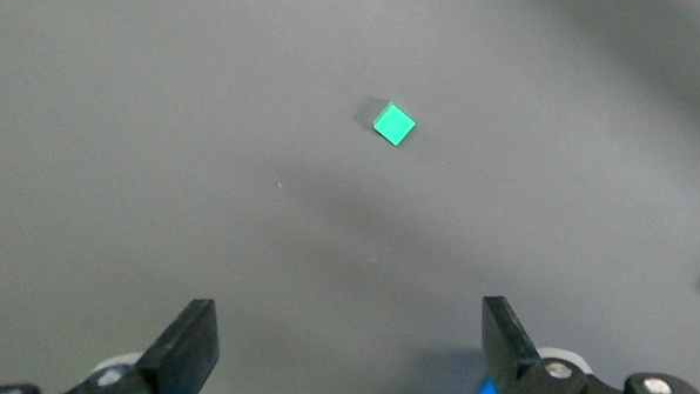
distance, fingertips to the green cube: 391 mm.
